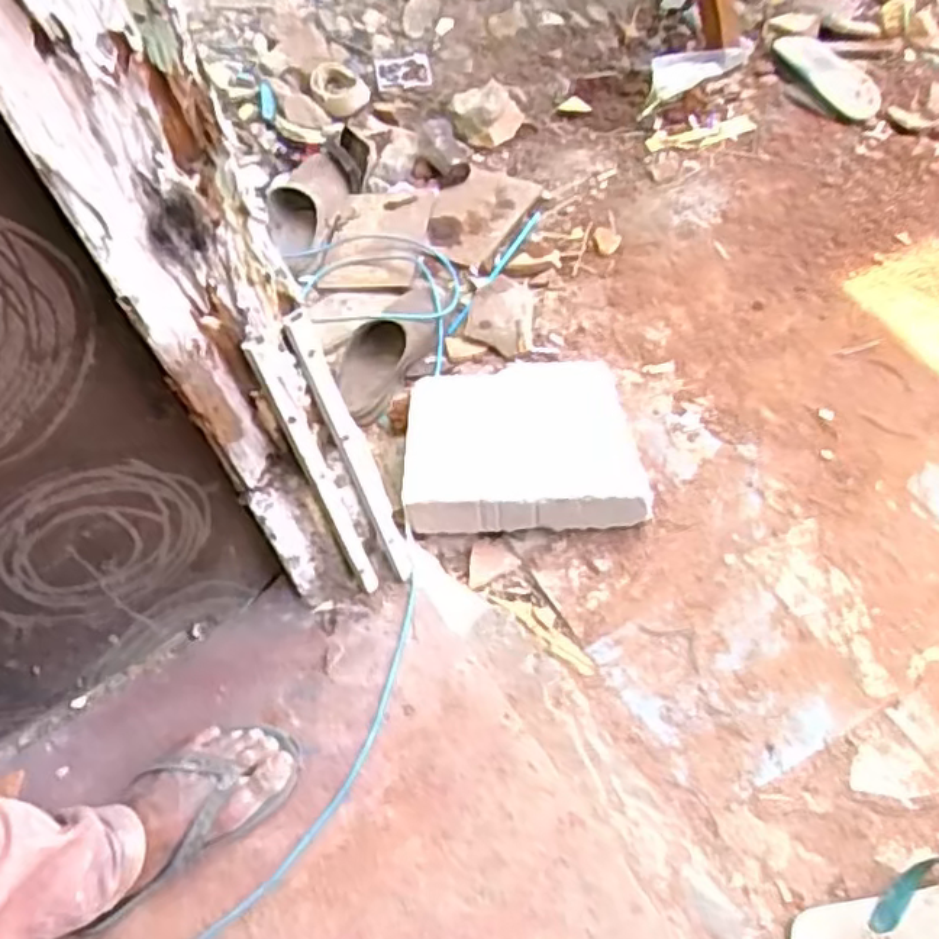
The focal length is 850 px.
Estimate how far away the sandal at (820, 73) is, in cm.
149.7
